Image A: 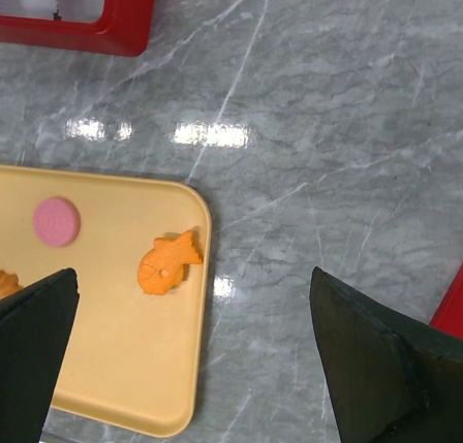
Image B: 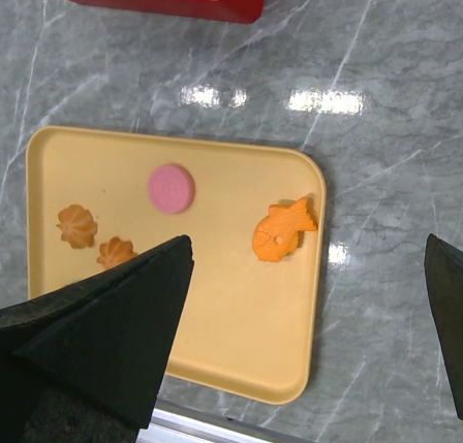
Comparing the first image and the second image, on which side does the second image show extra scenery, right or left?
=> left
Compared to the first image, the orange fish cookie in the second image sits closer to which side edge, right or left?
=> right
